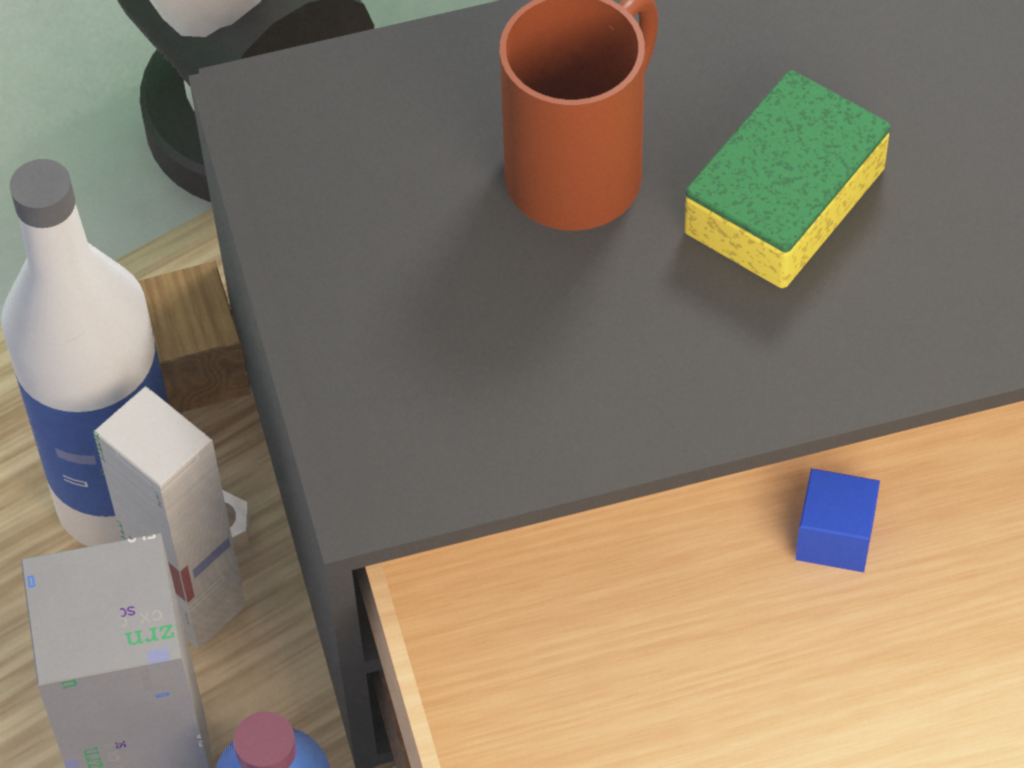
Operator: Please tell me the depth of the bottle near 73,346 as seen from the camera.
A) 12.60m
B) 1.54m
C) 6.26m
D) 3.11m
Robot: B
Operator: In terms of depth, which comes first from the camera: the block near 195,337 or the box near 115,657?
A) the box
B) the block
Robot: A
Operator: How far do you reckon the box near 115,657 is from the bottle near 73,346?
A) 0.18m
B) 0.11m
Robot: A
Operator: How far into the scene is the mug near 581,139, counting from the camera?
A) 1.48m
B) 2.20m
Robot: A
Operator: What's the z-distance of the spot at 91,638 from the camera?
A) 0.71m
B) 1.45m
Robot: B
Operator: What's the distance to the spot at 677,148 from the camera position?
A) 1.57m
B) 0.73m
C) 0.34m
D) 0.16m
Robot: A
